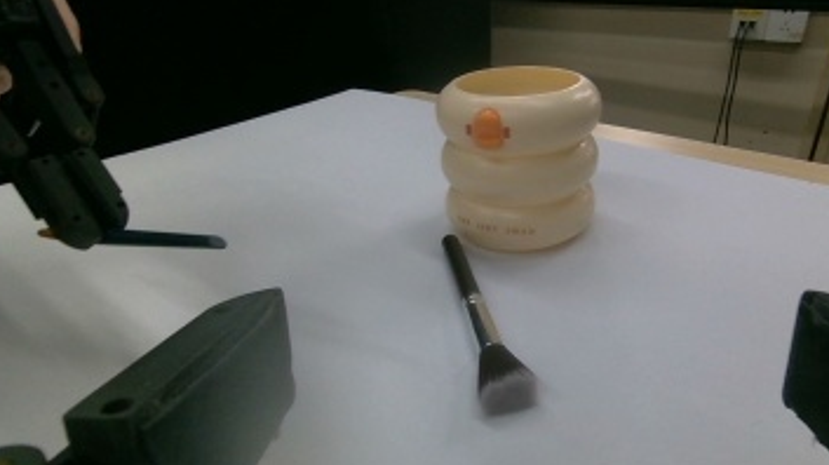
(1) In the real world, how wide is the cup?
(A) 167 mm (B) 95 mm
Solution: (B) 95 mm
